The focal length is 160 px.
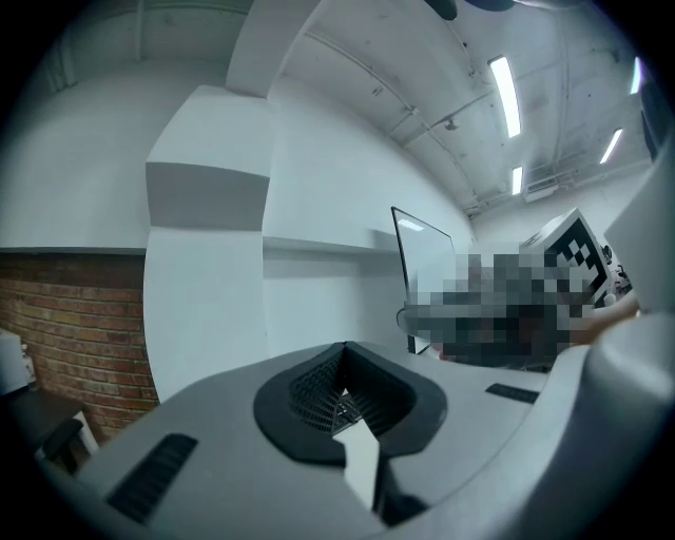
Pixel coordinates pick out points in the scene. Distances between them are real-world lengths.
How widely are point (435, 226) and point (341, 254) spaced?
4.645 feet

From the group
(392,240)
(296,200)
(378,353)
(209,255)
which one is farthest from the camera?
(392,240)

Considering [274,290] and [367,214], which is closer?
[274,290]

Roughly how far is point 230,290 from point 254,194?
32.9 centimetres

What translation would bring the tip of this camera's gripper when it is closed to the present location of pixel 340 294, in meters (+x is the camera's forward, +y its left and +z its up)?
(0.818, 0.003, -0.112)

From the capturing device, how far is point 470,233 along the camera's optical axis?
11.387 ft

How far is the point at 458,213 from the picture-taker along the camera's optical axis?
2.914m

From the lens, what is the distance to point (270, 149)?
47.7 cm

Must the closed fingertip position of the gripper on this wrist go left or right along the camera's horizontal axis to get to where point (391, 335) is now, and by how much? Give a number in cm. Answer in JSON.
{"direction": "right", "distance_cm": 38.9}

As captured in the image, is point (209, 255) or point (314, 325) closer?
point (209, 255)

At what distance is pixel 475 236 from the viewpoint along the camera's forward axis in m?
3.882

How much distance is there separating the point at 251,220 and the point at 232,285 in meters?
0.235

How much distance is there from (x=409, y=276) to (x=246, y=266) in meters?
0.807

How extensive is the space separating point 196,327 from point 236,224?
0.367 m

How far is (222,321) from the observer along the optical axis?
427 mm

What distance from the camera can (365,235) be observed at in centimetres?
92.4

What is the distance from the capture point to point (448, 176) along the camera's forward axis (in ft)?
7.987

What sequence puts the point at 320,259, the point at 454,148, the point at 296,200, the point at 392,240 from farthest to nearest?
the point at 454,148 → the point at 392,240 → the point at 320,259 → the point at 296,200

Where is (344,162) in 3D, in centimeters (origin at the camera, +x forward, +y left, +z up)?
(98.6, -3.5, 72.0)

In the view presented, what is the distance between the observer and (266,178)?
0.455 m

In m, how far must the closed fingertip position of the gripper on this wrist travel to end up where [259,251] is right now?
0.539

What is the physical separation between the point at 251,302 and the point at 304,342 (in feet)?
1.257

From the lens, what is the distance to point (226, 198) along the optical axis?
0.429 m

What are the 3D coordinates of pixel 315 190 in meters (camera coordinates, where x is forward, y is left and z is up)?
(0.786, 0.123, 0.404)

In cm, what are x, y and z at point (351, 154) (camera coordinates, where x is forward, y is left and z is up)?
(107.0, -9.6, 86.2)

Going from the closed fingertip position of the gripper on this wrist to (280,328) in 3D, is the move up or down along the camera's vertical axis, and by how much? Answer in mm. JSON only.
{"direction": "down", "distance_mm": 238}

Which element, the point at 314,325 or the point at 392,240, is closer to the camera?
the point at 314,325
